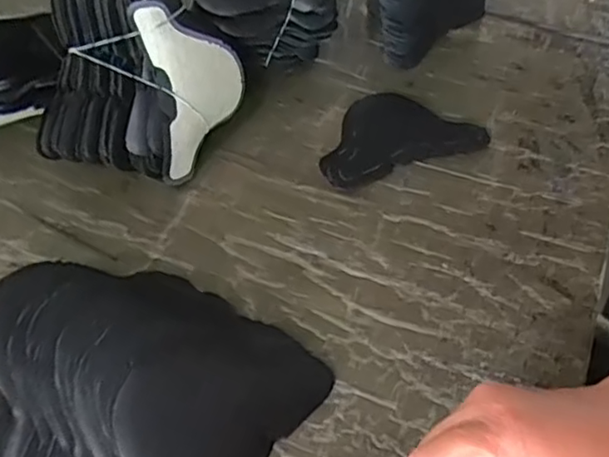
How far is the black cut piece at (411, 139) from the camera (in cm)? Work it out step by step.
Edge pixels: (324, 176), (485, 128)
Real size ≈ 14.3 cm
Size in the image = sqrt((485 - 324)^2 + (176 - 128)^2) = 168 px
Focal length ≈ 630 px
Distance from the camera = focal length * real size / size in the image = 630 * 14.3 / 168 = 53.6 cm
